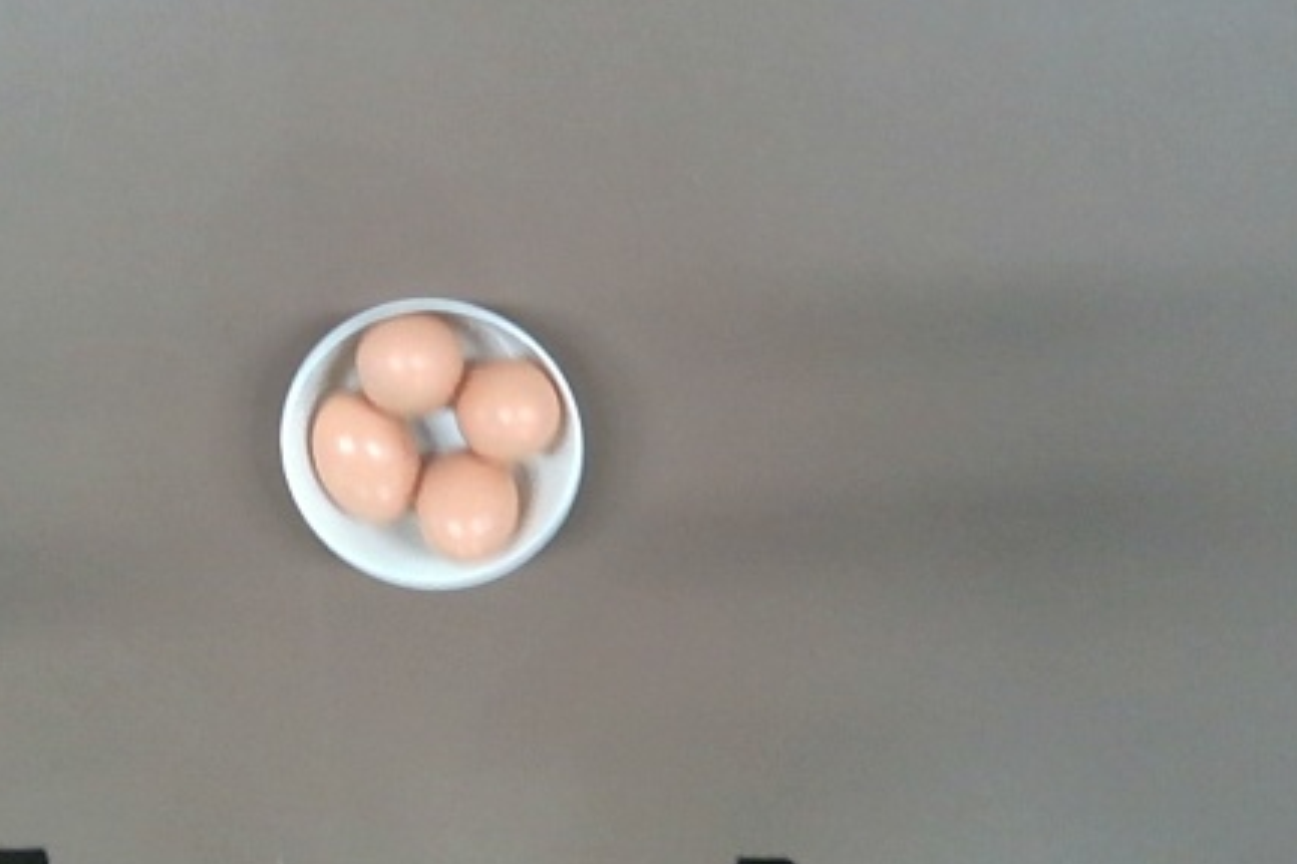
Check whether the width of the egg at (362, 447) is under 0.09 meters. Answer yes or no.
yes
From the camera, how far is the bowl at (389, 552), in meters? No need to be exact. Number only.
0.48
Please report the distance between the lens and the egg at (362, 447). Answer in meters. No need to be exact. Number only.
0.46
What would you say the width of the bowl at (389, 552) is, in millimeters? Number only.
121
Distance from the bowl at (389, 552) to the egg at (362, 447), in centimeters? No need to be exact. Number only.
5
